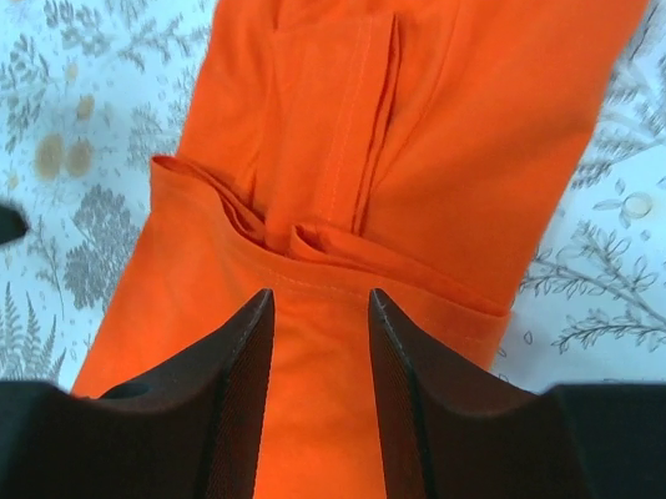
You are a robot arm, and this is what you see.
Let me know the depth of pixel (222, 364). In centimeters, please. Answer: 8.8
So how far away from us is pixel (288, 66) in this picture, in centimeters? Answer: 25.2
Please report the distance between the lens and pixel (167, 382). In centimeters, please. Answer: 7.9
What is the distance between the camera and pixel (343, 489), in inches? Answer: 8.5
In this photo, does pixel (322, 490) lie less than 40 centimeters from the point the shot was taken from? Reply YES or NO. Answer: YES
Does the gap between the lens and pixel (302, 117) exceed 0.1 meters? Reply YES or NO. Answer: YES
